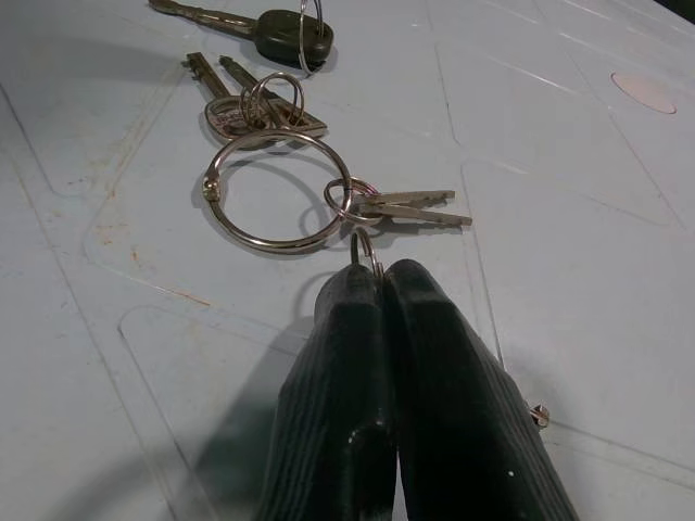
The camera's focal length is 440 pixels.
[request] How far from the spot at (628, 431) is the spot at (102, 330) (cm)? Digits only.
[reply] 13.0
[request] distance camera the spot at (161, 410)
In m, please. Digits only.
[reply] 0.086
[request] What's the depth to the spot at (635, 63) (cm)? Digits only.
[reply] 31.9
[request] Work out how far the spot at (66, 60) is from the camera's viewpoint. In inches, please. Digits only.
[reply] 5.6
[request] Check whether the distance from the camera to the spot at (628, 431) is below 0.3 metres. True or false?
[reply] true
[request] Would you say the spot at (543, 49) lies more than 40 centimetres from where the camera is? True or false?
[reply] false
